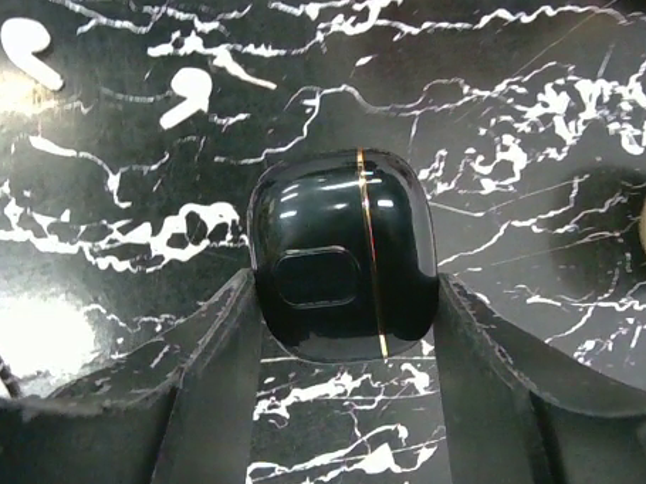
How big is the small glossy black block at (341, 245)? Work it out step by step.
Real size ≈ 5.1 cm
Opposite edges: (331, 153), (355, 359)
Size in the image = √((355 - 331)² + (359 - 153)²) = 207 px
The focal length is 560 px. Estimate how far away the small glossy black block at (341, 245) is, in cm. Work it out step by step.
Distance = focal length · real size / size in the image = 560 · 5.1 / 207 = 13.8 cm
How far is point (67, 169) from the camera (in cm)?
25.1
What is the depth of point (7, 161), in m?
0.242
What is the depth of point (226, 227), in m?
0.279
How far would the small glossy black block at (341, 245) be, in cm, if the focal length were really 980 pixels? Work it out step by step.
Distance = focal length · real size / size in the image = 980 · 5.1 / 207 = 24.1 cm
